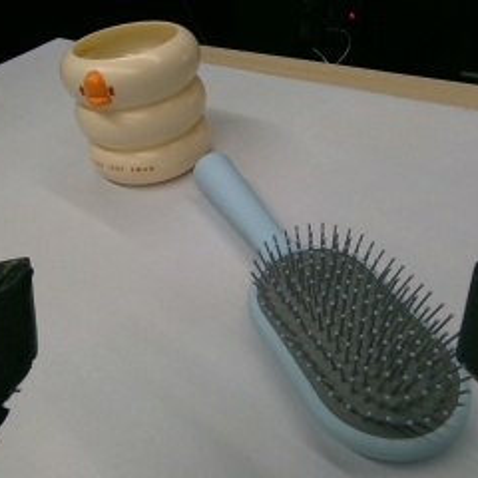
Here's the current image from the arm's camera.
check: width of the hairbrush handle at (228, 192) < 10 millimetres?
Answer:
No
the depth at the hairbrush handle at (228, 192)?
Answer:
~288 millimetres
